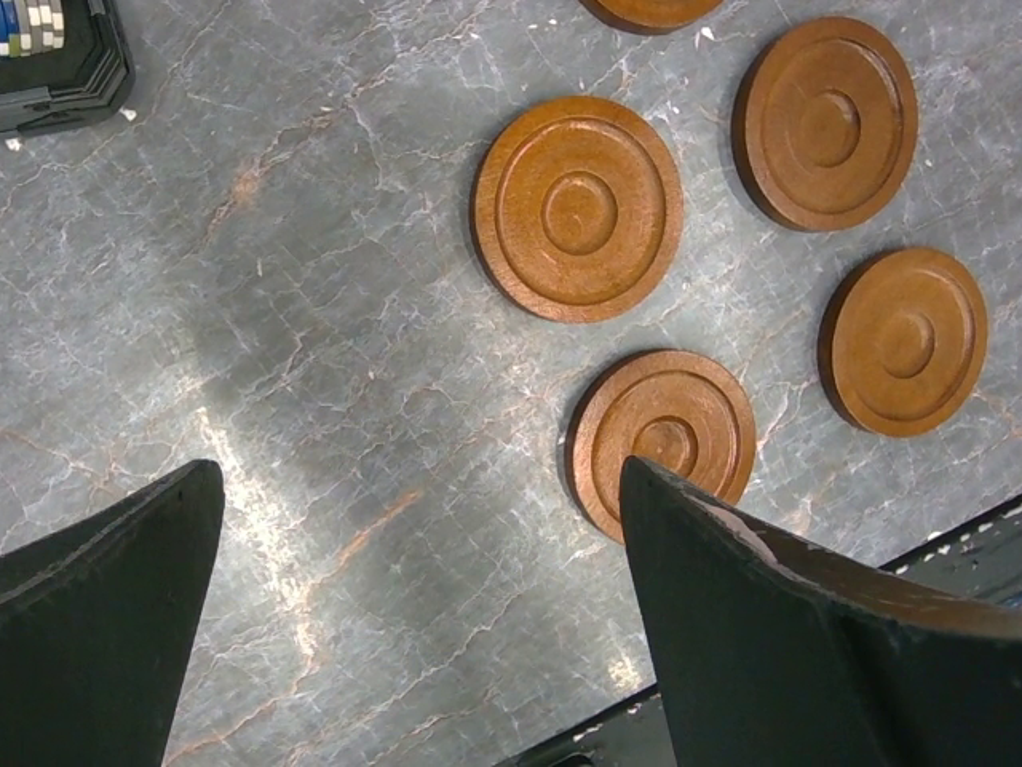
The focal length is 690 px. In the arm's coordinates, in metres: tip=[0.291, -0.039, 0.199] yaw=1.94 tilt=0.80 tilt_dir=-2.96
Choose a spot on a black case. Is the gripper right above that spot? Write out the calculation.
Black case: pixel (50, 91)
Spot straight below the gripper: (344, 385)
Gap right in the picture ≈ -0.109 m
Gap up in the picture ≈ 0.114 m
Picture right, in the arm's axes = (cos(yaw), sin(yaw)) = (cos(1.94), sin(1.94)) = (-0.361, 0.933)
Picture up, in the arm's axes = (-sin(yaw), cos(yaw)) = (-0.933, -0.361)
Move = gap right × picture right + gap up × picture up = -0.109 × (-0.361, 0.933) + 0.114 × (-0.933, -0.361) = (-0.067, -0.143) m
Target = tip + move = (0.291, -0.039) + (-0.067, -0.143) = (0.224, -0.182) m
Length of the move = √((-0.067)² + (-0.143)²) = 0.158 m
Lined up (within 0.02 m)? 0.158 ≥ 0.02, so no
